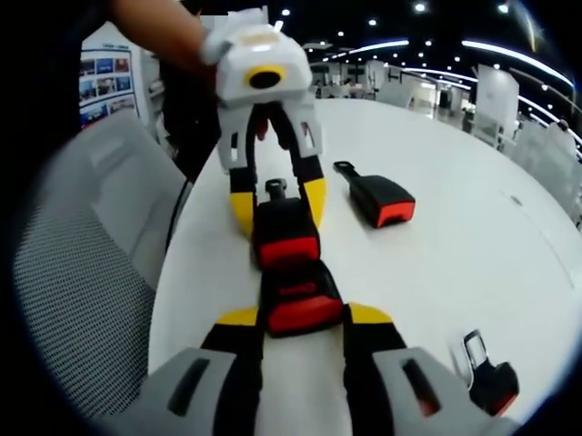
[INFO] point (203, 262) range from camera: 165 mm
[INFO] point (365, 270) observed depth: 148 mm
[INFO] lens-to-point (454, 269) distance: 133 mm
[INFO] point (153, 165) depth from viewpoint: 224 mm
